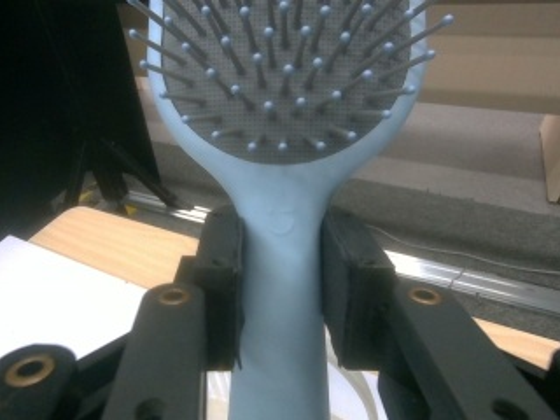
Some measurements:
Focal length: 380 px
Prompt: Guess how far the spot at pixel column 112, row 259 is from the lens. (Unit: cm)
Response: Around 43.6 cm.

Prompt: Let me know the depth of the spot at pixel column 270, row 371. (Unit: cm)
Response: Around 8.9 cm.

Prompt: closer to camera: the spot at pixel column 427, row 79 or the spot at pixel column 427, row 326?
Response: The spot at pixel column 427, row 326.

Prompt: Which one is closer to the lens, the spot at pixel column 438, row 172 or the spot at pixel column 480, row 310, in this image?
Response: The spot at pixel column 480, row 310.

Prompt: Checking: how far is the spot at pixel column 151, row 174 from my camera right now? (Unit: cm)
Response: Around 159.8 cm.

Prompt: distance the spot at pixel column 427, row 326 and the spot at pixel column 270, row 371
(Unit: cm)
Response: Around 4.1 cm.

